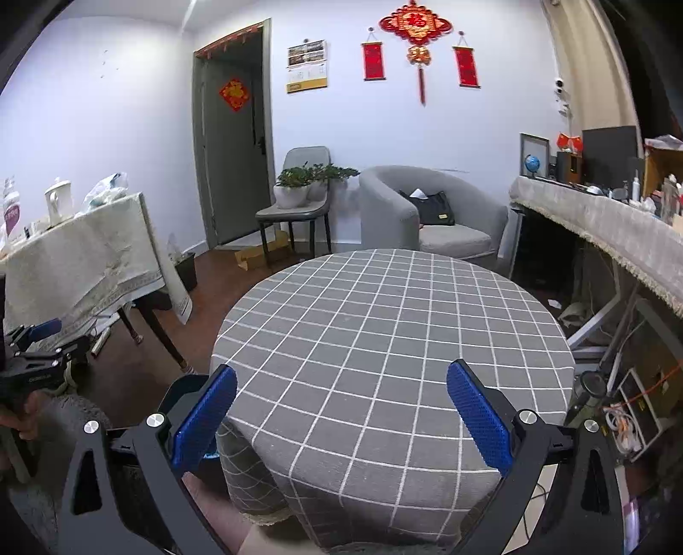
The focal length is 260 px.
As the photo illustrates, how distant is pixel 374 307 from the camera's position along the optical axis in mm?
362

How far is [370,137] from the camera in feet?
5.06

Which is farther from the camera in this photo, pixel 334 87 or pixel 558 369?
pixel 334 87

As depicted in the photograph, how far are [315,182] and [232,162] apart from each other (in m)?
1.29

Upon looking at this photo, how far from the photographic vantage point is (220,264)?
198.0cm

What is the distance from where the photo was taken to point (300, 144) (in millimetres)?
1693

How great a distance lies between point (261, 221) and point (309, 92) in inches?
40.22

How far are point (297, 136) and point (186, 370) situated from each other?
65.47 inches

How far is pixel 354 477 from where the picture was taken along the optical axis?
6.10 inches

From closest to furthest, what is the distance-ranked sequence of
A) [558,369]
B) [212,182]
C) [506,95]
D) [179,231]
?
[558,369]
[506,95]
[179,231]
[212,182]

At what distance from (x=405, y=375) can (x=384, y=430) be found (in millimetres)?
68

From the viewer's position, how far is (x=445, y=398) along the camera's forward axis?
0.21 meters

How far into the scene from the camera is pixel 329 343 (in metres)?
0.30

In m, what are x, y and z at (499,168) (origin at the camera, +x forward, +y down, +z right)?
(1.371, -0.787, 1.047)

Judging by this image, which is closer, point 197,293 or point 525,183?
point 525,183

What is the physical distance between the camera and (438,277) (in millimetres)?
435

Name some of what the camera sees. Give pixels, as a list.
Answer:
- long cloth-covered bench (598, 222)

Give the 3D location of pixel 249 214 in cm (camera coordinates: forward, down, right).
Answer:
(269.6, -81.0, -100.9)
